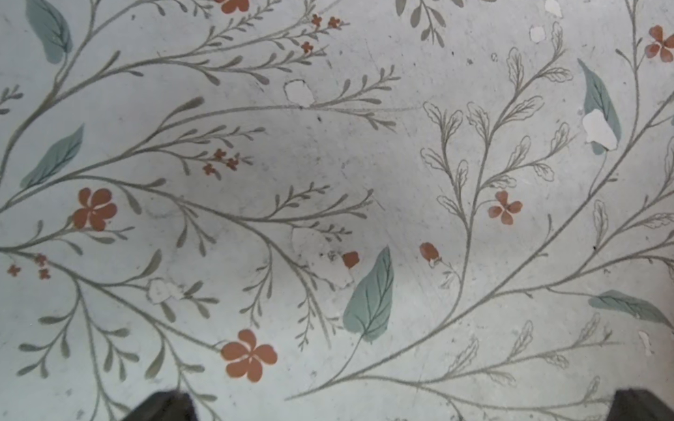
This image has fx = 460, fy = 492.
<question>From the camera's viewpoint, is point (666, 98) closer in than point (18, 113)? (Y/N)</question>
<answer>Y</answer>
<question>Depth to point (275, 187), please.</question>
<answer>Relative to the camera, point (275, 187) sits at a depth of 18.3 cm.</answer>
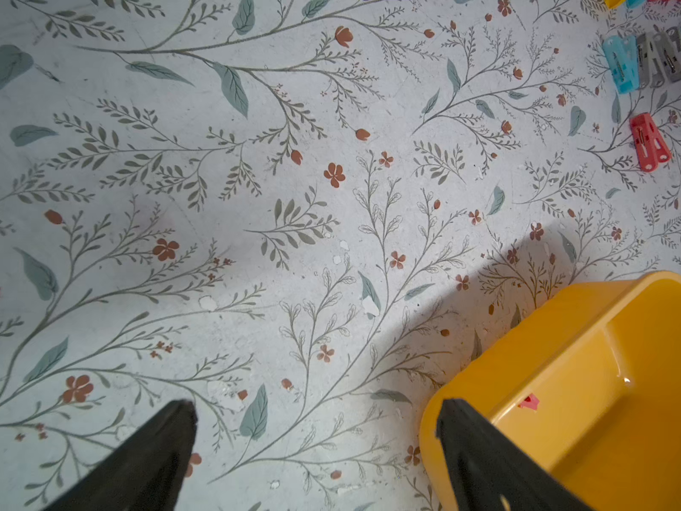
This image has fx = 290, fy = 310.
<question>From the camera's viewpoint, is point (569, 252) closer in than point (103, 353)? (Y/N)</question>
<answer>N</answer>
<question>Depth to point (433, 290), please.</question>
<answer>Relative to the camera, point (433, 290) sits at a depth of 24.0 cm.</answer>
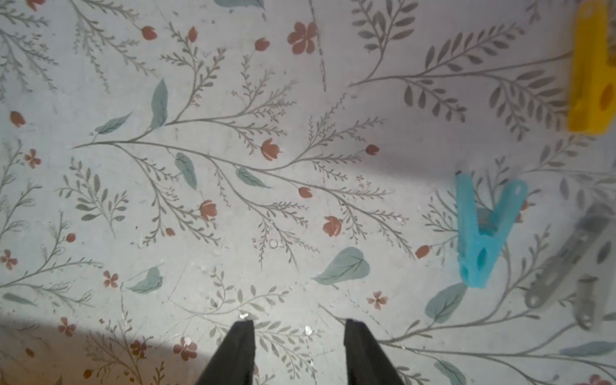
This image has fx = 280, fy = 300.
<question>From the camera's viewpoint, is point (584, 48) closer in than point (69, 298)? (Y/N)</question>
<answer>Y</answer>
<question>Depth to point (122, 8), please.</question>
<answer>Relative to the camera, point (122, 8) sits at a depth of 15.8 cm.</answer>
